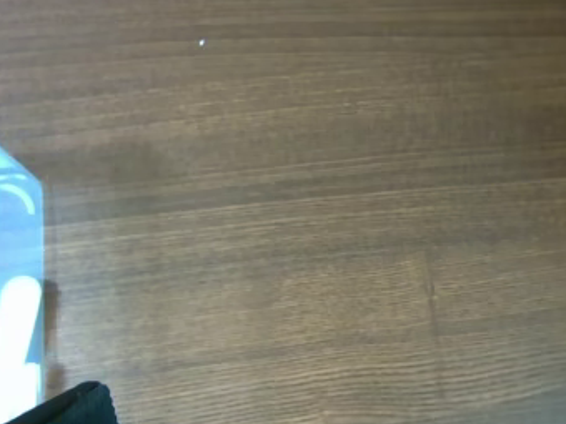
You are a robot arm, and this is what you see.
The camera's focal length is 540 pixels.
sensor-to-pixel (533, 216) distance: 34.8 cm
depth of pixel (70, 75): 40.9 cm
estimated depth of pixel (225, 253): 35.7 cm
viewer distance to the table at pixel (515, 167): 36.1 cm
distance the table at pixel (515, 167) to pixel (163, 263): 24.6 cm
pixel (243, 310) camera range: 34.5 cm
